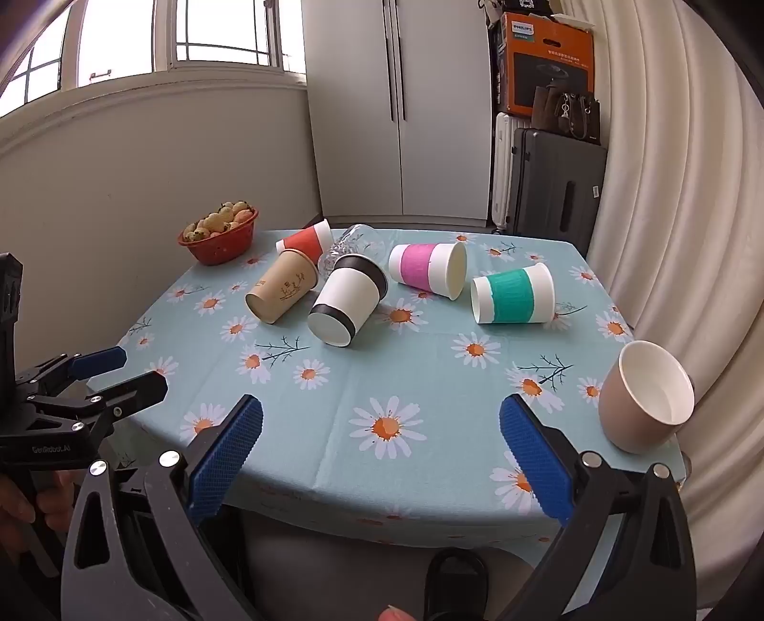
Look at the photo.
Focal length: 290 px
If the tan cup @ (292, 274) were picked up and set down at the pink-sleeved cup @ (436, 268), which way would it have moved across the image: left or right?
Right
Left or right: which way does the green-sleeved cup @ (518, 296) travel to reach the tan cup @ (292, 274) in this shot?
Left
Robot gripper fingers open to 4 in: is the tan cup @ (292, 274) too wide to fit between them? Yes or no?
No
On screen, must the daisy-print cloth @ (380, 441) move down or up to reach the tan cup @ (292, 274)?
Up
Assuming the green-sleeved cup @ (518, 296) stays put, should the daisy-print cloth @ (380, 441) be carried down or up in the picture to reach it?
Up
